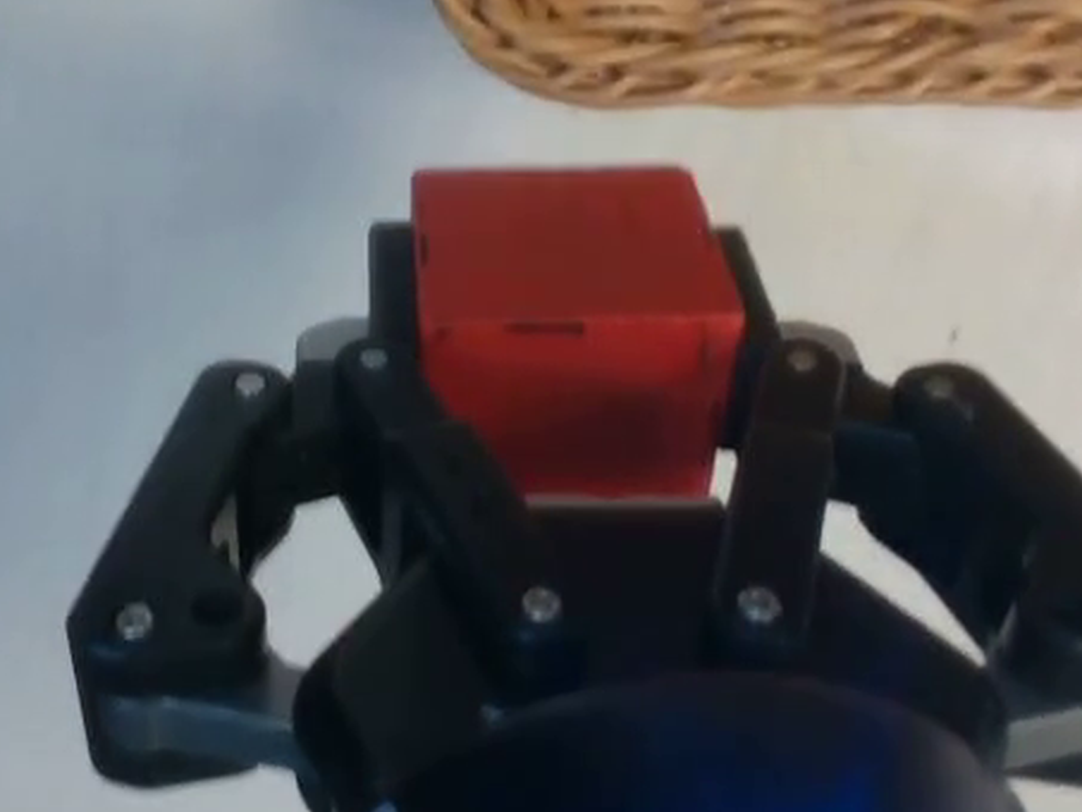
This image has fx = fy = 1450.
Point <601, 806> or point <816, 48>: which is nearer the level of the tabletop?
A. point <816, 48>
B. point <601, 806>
A
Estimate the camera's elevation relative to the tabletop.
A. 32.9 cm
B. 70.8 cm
A
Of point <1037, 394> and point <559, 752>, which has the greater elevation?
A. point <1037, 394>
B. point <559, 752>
B
